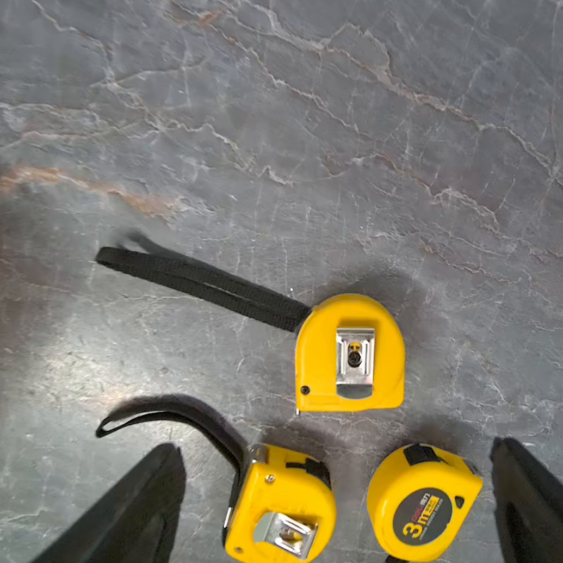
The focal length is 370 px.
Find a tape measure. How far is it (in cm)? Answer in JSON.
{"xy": [426, 486], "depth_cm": 20.2}
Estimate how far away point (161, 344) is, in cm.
19.8
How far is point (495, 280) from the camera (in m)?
0.217
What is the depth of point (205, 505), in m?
0.217
